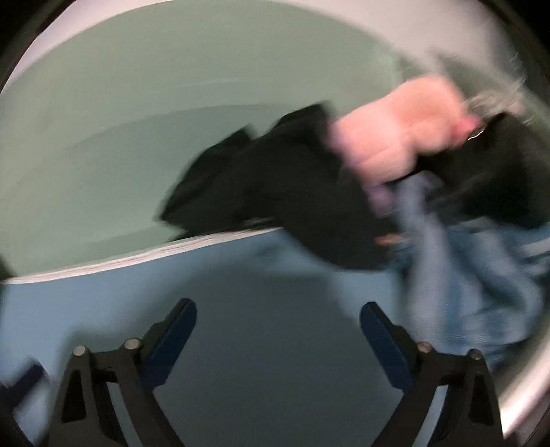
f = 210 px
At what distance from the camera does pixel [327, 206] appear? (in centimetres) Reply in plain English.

Pixel [327, 206] is at a depth of 19.3 cm.

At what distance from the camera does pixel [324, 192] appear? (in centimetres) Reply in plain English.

Pixel [324, 192] is at a depth of 19.1 cm.

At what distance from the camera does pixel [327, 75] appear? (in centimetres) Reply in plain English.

Pixel [327, 75] is at a depth of 24.3 cm.

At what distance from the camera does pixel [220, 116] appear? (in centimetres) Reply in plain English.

Pixel [220, 116] is at a depth of 22.8 cm.

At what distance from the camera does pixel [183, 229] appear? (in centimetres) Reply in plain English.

Pixel [183, 229] is at a depth of 25.2 cm.

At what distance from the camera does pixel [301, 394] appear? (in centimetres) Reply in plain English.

Pixel [301, 394] is at a depth of 11.3 cm.

